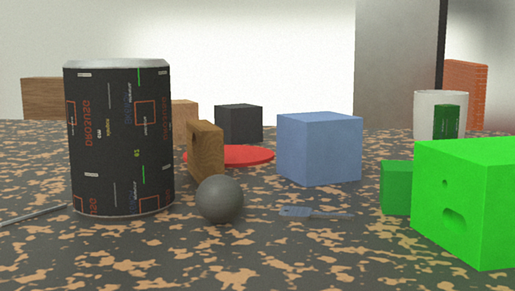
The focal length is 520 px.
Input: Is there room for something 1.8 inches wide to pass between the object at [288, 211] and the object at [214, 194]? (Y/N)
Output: N.
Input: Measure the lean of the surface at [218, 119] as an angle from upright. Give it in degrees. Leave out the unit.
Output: 0
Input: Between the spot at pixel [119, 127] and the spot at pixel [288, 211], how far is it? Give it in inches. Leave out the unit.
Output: 5.1
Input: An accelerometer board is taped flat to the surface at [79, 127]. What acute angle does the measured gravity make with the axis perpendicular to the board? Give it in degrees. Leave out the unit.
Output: 90
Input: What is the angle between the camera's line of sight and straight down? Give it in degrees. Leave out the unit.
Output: 79
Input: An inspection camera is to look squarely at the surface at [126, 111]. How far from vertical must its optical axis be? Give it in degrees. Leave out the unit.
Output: 90
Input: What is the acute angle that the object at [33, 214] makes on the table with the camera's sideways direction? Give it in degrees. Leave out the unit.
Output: 56
